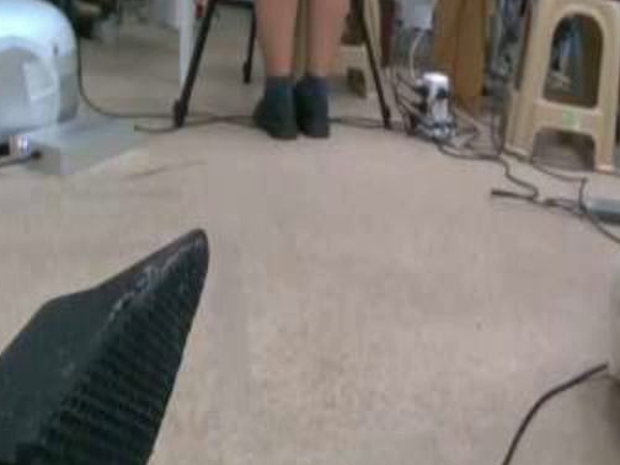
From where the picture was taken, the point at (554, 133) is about 190.1 cm away.
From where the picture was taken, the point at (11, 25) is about 129.0 cm away.
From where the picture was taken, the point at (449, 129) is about 187.8 cm away.
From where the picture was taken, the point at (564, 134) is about 185.6 cm away.
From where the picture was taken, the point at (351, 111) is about 202.9 cm away.
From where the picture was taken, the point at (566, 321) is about 97.4 cm away.
